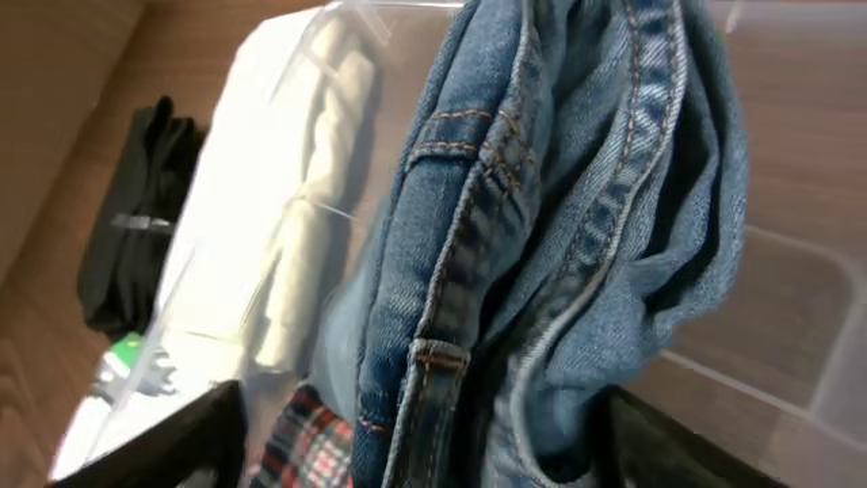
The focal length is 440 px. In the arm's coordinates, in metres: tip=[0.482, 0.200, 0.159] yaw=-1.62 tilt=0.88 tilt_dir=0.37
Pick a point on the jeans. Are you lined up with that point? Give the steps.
Jeans: at (569, 204)
Going straight down, the gripper lands at: (428, 403)
Offset right in the image ≈ 0.035 m
Offset up in the image ≈ 0.038 m
Image right, in the arm's axes = (cos(yaw), sin(yaw)) = (cos(-1.62), sin(-1.62)) = (-0.049, -0.999)
Image up, in the arm's axes = (-sin(yaw), cos(yaw)) = (0.999, -0.049)
Move = offset right × image right + offset up × image up = 0.035 × (-0.049, -0.999) + 0.038 × (0.999, -0.049) = (0.036, -0.037) m
Target = tip + move = (0.482, 0.200) + (0.036, -0.037) = (0.518, 0.163) m
Distance to move = √(0.036² + (-0.037)²) = 0.052 m
Lined up (within 0.02 m)? 0.052 ≥ 0.02, so no
